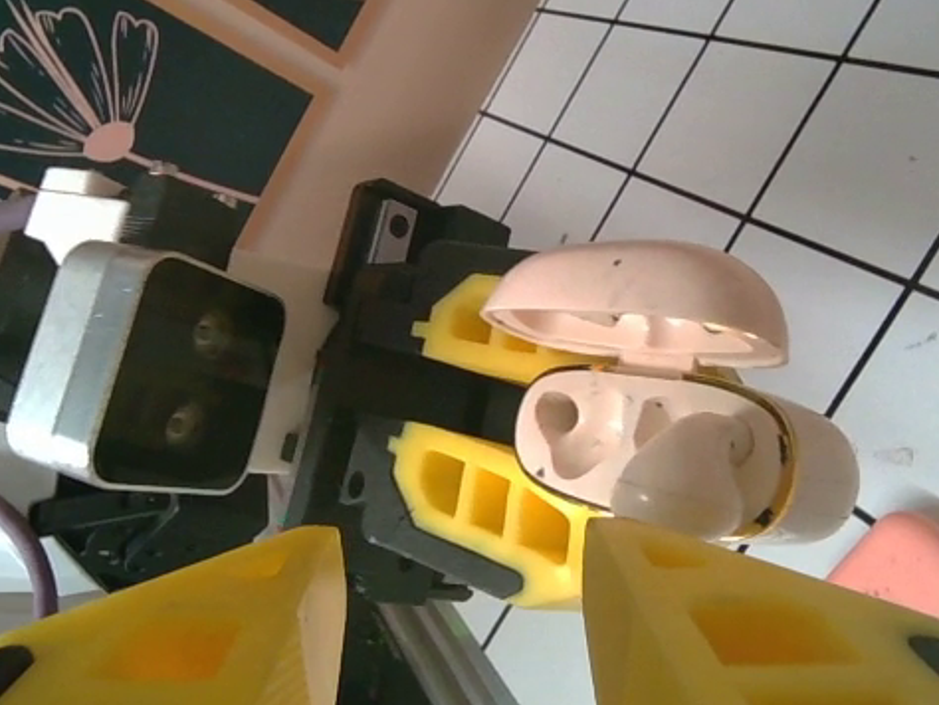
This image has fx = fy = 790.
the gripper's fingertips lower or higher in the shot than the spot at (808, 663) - higher
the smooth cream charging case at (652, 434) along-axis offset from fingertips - 3.1cm
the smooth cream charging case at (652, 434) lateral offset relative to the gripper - 3.1cm to the right
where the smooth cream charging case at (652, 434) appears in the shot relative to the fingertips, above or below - above
